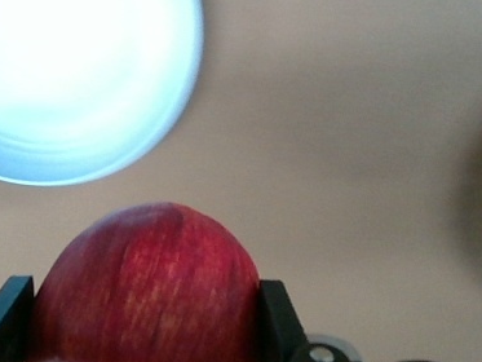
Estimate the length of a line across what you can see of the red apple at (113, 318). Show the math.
Real size: about 6.1 cm
Endpoints: (32, 318), (256, 318)
Size in the image = 256 - 32 = 224 px
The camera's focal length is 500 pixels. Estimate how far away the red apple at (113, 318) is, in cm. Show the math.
Distance from the camera = focal length * real size / size in the image = 500 * 6.1 / 224 = 13.6 cm
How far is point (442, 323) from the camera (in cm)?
40.7
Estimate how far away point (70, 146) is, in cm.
33.0
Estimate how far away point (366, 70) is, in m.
0.325
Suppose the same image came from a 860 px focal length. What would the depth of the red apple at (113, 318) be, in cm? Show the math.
Distance from the camera = focal length * real size / size in the image = 860 * 6.1 / 224 = 23.4 cm
